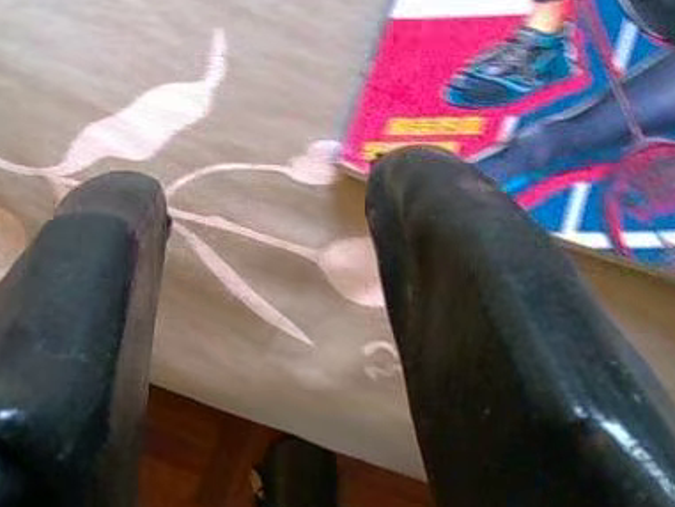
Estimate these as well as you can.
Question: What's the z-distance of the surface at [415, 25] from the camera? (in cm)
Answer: Approximately 22.1 cm.

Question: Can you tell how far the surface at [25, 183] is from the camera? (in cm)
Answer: I'd say 23.0 cm.

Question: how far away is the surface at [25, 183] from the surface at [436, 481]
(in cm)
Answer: 19.8 cm or so.

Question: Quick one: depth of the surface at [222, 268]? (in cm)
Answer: Maybe 23.2 cm.

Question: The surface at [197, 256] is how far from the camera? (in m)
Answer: About 0.232 m.

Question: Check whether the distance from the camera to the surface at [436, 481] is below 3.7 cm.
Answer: no

